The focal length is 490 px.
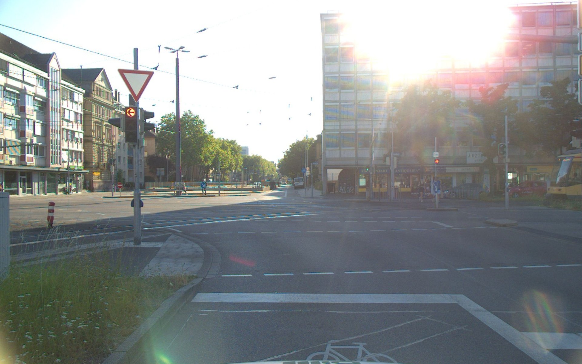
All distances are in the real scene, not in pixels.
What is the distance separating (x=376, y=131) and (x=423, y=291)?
161ft

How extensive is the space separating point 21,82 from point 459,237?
212ft

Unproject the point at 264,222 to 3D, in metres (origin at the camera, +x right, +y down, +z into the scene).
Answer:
(-1.16, 1.52, 18.09)

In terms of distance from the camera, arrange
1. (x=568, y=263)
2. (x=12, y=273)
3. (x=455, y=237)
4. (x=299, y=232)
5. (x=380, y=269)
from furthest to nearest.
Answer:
(x=299, y=232), (x=455, y=237), (x=568, y=263), (x=380, y=269), (x=12, y=273)

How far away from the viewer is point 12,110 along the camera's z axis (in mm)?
61075

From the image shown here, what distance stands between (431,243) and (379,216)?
847 cm

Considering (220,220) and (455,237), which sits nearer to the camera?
(455,237)

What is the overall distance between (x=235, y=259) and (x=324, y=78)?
47.7 metres

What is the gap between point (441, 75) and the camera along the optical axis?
5440cm

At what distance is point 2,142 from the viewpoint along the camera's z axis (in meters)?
58.4

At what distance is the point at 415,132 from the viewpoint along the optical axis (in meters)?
54.7

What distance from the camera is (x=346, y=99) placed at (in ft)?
181

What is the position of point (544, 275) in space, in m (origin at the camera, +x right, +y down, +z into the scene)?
(4.13, 1.53, 8.11)

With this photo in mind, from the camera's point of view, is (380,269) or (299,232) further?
(299,232)

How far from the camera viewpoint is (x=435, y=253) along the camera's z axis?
10.6 metres

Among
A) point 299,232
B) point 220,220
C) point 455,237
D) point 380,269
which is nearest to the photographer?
point 380,269

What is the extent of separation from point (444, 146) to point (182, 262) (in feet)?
162

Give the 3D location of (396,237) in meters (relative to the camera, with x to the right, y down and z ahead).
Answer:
(2.81, 1.54, 13.62)

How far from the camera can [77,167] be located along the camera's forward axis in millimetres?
76516

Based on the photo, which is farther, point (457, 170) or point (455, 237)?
point (457, 170)

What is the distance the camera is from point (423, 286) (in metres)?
7.20

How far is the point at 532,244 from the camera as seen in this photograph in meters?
11.9

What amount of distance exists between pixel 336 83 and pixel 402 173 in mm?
14317
